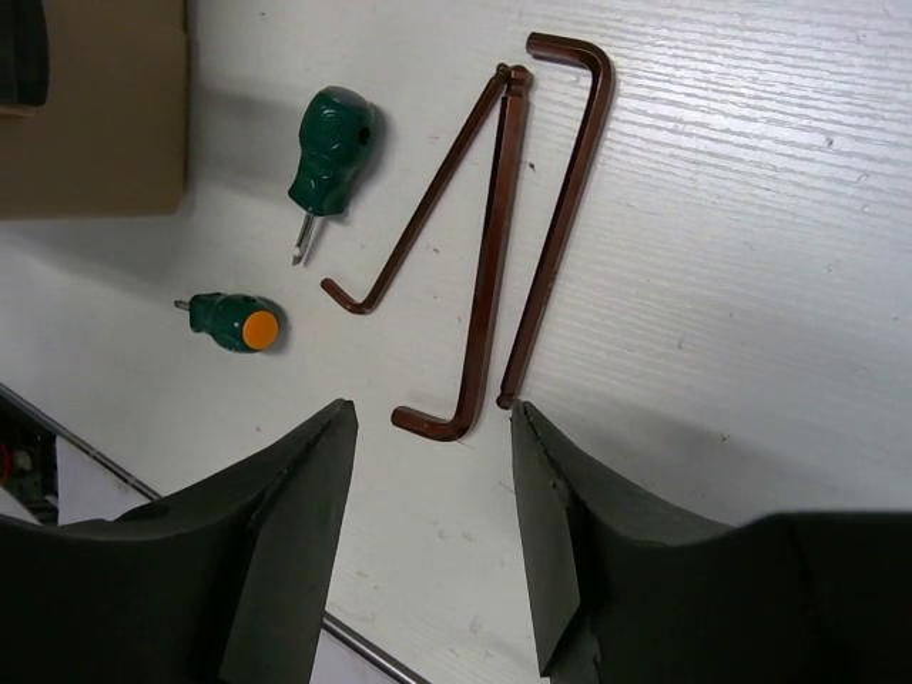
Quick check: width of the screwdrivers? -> roughly 3.0 cm
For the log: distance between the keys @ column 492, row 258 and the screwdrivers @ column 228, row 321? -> Somewhere around 15.7 cm.
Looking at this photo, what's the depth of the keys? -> About 25.3 cm from the camera.
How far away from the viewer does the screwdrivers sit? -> That's 31.2 cm.
